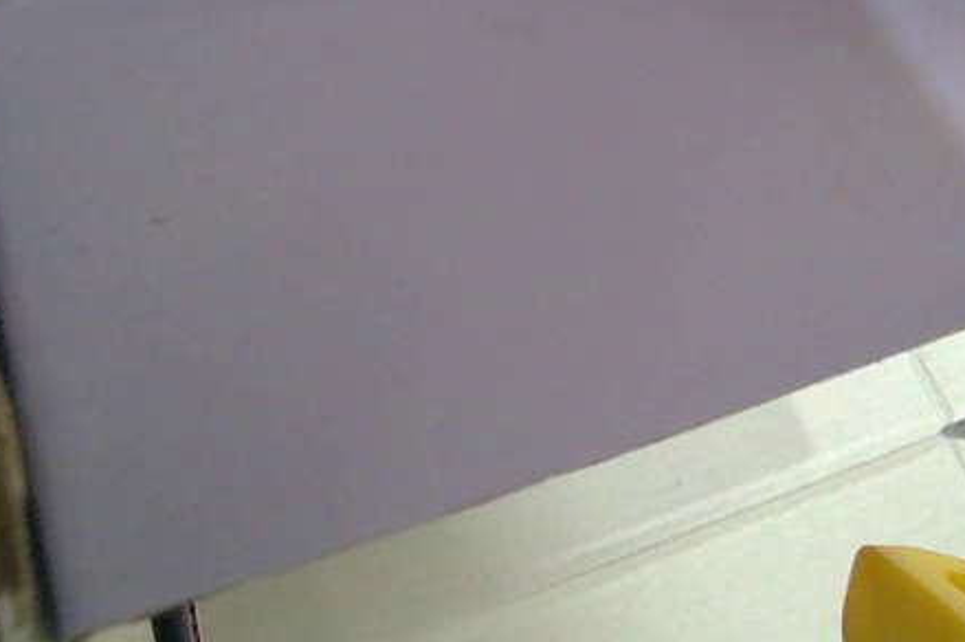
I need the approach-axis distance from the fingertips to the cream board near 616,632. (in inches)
2.5 in

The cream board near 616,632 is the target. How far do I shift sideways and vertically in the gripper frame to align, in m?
0.028 m to the right, then 0.074 m down

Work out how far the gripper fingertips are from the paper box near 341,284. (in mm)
53 mm

